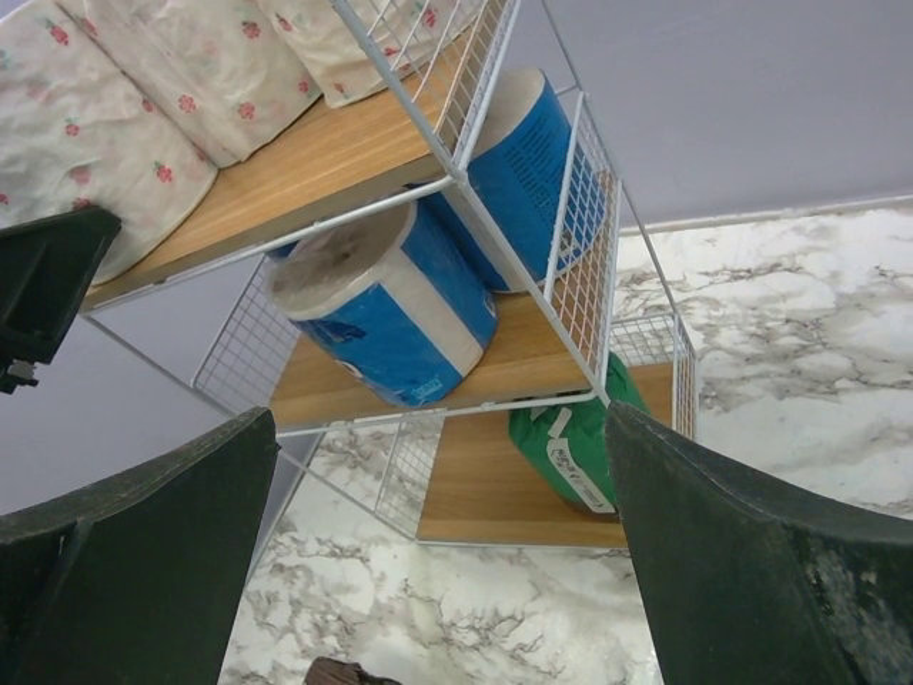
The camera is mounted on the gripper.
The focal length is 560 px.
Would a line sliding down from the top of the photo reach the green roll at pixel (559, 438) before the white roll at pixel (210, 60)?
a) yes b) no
b)
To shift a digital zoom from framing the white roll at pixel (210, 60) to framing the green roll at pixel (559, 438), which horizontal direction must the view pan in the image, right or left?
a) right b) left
a)
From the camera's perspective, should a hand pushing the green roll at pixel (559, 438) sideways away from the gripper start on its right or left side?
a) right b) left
b)
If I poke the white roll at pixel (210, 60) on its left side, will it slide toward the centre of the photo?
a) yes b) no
a)
